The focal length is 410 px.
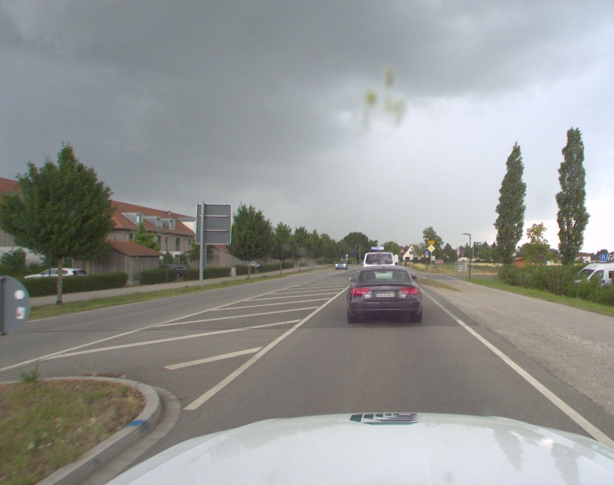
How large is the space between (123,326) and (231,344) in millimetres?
4157

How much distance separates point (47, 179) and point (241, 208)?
2420 cm

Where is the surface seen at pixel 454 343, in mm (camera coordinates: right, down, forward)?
(2614, 1763, 6841)

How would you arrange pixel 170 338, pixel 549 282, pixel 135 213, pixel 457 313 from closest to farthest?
1. pixel 170 338
2. pixel 457 313
3. pixel 549 282
4. pixel 135 213

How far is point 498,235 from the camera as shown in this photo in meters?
46.5

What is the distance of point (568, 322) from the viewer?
971cm

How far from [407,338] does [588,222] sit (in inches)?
1839

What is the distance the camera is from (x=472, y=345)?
6.64 meters

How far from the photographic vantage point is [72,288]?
28.8m

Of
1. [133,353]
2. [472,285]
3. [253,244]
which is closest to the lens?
[133,353]

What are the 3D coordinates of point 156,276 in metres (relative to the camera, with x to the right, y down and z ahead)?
(-12.31, 2.91, 37.50)

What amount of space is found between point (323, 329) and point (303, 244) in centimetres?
5625

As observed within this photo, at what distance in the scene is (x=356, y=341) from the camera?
24.3ft

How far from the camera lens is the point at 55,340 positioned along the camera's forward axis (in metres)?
9.07

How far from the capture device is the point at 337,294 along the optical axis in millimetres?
18387

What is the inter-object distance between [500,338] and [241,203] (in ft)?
125

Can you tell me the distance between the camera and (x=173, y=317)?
1219cm

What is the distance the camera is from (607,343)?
23.2 feet

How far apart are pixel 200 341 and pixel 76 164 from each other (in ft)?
51.3

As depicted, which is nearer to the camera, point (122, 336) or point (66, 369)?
point (66, 369)

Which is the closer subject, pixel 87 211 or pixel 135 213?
pixel 87 211

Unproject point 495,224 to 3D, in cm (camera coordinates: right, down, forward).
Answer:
(2267, -211, 4599)

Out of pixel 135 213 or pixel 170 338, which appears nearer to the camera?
pixel 170 338
